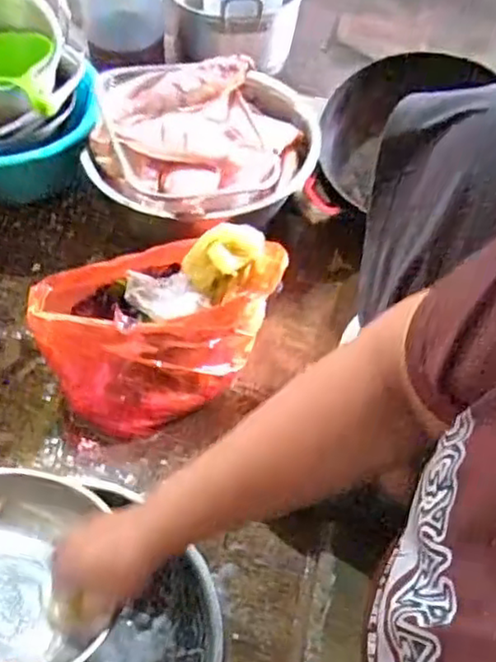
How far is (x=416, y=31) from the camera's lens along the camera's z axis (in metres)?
1.611

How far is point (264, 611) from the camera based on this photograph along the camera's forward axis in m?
0.702

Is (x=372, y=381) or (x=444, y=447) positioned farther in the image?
(x=372, y=381)

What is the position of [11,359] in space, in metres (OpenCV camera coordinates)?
(-0.349, 0.044, 0.926)

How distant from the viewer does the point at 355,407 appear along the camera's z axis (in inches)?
16.69

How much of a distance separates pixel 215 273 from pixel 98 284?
166mm

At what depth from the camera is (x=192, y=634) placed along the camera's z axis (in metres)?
0.645

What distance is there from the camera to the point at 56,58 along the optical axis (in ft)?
3.523

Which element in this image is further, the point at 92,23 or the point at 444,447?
the point at 92,23

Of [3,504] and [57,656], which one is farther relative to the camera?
[3,504]

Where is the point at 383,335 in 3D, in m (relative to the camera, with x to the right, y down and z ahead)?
(0.081, 0.007, 0.419)

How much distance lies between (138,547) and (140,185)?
25.80 inches

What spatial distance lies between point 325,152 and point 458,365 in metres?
0.894

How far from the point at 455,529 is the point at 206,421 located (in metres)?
0.609

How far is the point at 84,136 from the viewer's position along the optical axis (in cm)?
100.9

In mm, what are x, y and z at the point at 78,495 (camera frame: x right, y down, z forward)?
(-167, 162, 600)

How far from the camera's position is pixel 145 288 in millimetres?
839

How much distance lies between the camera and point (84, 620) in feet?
1.635

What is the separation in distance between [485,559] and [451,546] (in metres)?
0.020

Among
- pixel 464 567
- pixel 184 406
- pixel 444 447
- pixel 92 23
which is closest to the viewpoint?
pixel 464 567

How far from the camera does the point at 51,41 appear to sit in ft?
3.623

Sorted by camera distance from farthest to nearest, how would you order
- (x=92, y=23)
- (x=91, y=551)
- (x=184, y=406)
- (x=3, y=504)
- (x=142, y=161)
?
1. (x=92, y=23)
2. (x=142, y=161)
3. (x=184, y=406)
4. (x=3, y=504)
5. (x=91, y=551)

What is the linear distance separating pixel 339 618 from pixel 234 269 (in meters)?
0.435
